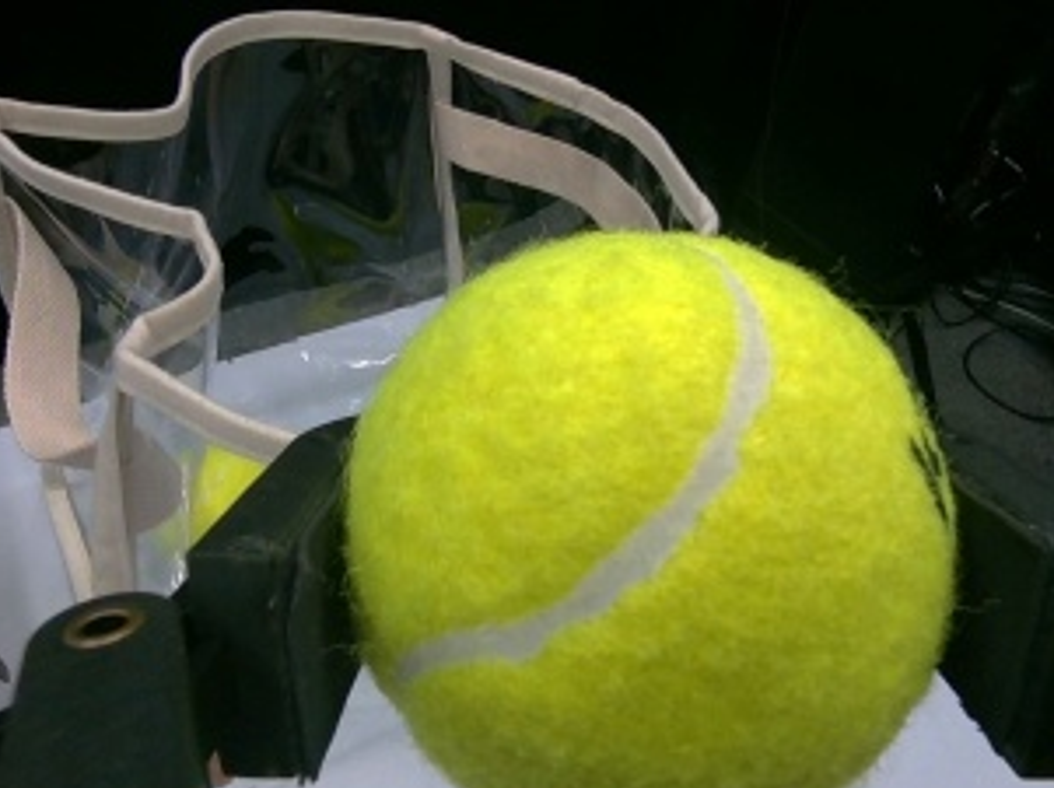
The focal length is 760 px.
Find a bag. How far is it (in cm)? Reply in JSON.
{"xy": [236, 236], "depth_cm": 38.2}
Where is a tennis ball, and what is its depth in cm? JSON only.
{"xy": [653, 499], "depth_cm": 6.1}
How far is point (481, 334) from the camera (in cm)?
7.2
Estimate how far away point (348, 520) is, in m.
0.079
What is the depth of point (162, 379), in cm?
16.9
